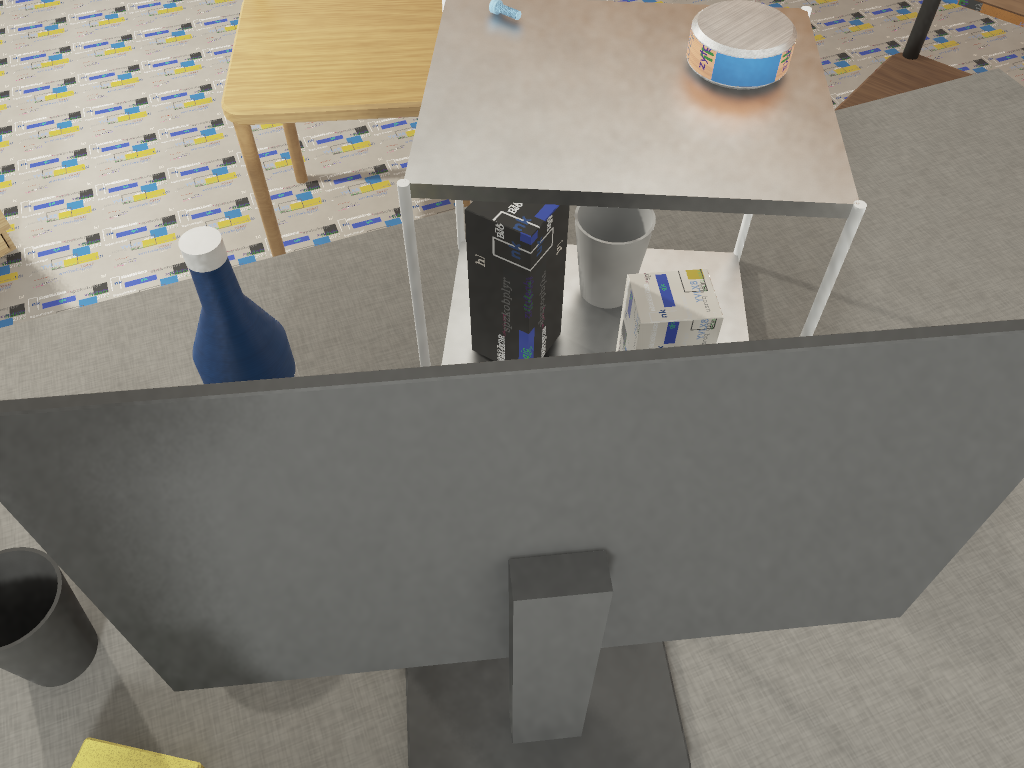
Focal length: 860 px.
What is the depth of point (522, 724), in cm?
64.2
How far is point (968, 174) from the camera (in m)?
1.132
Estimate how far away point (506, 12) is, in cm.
76.3
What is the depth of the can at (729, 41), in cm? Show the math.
True size ≈ 8.2 cm
Endpoints: (690, 34), (791, 54)
Size in the image = √((791 - 690)² + (54 - 34)²) = 103 px
Depth = focal length · true size / size in the image = 860 · 8.2 / 103 = 68.5 cm
